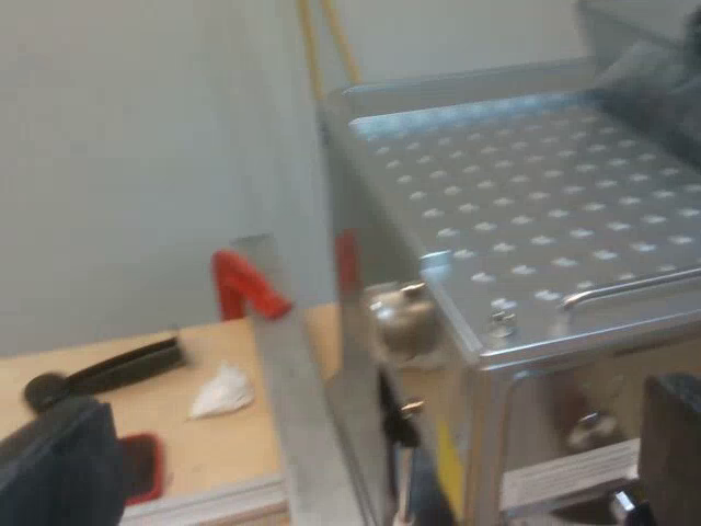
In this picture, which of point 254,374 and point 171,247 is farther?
point 171,247

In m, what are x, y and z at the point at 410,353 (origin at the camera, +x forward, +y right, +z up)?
(0.294, 0.022, -0.033)

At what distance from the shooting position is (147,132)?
0.735 metres

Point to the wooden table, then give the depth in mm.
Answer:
(219, 438), 601 mm

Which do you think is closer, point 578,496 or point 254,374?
point 578,496

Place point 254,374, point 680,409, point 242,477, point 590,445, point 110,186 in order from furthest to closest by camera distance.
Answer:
point 110,186 > point 254,374 > point 242,477 > point 590,445 > point 680,409

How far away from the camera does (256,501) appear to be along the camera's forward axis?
0.515m

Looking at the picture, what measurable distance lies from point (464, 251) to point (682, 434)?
0.173 m

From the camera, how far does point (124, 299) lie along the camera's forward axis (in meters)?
0.829

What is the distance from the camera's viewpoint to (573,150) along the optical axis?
34.4cm

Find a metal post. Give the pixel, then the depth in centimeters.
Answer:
(296,406), 56.7 centimeters

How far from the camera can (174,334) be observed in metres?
0.686

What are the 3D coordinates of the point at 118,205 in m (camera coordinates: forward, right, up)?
(0.775, -0.279, 0.086)

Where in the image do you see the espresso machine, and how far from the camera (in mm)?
(526,219), 290 mm

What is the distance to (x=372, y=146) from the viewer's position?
0.352 metres

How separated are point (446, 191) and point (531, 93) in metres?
0.127

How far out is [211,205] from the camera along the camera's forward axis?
0.805 m

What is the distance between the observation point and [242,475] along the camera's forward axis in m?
0.568

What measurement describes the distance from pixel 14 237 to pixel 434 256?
659mm

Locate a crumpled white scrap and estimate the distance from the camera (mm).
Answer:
(225,389), 617 mm

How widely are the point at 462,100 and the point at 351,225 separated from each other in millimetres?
100
